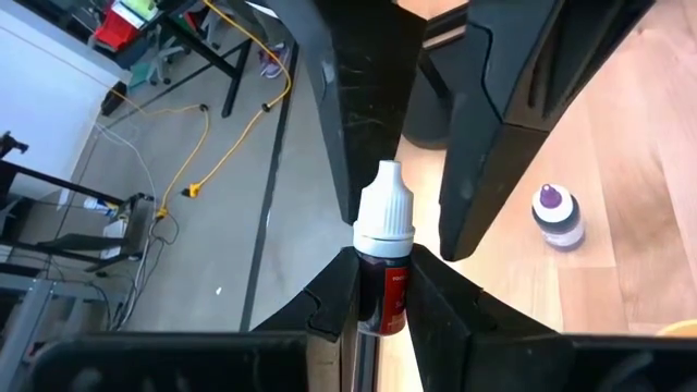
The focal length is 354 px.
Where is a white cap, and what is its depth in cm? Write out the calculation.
Position in the image: (386, 207)
Edges: (383, 160), (383, 257)
Apparent size = 257 - 160 = 97 px
Physical size: about 2.9 cm
Depth = focal length * physical size / apparent size = 354 * 2.9 / 97 = 10.6 cm
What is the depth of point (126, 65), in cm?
439.4
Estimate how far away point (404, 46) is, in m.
0.12
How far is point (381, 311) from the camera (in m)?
0.11
